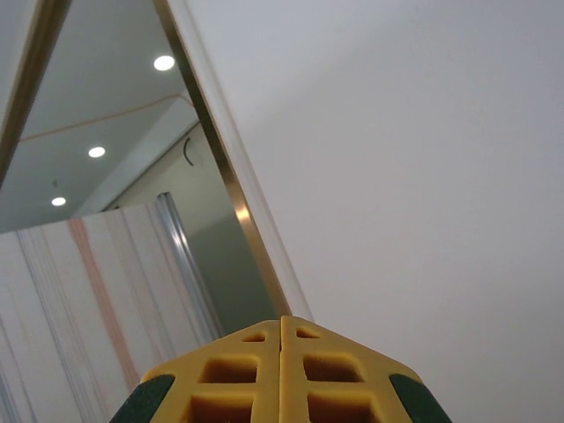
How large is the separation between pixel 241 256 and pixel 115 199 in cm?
189.9

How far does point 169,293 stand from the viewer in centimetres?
95.9

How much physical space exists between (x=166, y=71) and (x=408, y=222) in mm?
2207

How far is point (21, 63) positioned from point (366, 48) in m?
1.62

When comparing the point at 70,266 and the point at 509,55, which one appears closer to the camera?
the point at 509,55

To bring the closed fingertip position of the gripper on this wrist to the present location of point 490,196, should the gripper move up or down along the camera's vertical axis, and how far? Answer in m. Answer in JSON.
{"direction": "up", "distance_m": 0.054}

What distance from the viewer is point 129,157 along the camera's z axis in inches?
136.99

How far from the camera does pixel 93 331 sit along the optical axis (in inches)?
31.83

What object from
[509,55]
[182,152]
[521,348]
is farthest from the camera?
[182,152]

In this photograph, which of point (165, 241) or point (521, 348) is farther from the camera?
point (165, 241)

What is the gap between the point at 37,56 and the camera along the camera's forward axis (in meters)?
1.50

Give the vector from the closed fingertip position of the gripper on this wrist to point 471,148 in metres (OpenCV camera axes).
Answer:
(0.305, -0.131, 0.456)

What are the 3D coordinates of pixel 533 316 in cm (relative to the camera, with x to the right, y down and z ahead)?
(40.5, 17.2, 54.9)

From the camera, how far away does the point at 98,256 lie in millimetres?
864

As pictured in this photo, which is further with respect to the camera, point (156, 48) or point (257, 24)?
point (156, 48)

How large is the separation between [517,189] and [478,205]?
59 mm

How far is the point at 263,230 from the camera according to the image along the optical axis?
34.88 inches

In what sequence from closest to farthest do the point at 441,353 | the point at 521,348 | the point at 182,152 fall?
the point at 521,348 < the point at 441,353 < the point at 182,152

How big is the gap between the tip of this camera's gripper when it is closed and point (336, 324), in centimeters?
77.7

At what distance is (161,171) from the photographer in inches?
142.70

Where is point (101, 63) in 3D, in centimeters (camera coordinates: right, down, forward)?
(-107.0, -87.4, 206.8)

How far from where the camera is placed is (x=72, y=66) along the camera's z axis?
2.01 metres

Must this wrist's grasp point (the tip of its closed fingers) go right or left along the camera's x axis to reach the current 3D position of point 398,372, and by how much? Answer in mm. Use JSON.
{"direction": "right", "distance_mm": 22}

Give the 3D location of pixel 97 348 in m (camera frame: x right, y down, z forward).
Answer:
(-0.425, 0.324, 0.802)

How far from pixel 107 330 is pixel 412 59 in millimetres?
872

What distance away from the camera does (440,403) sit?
0.69 metres

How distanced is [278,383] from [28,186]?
156.54 inches
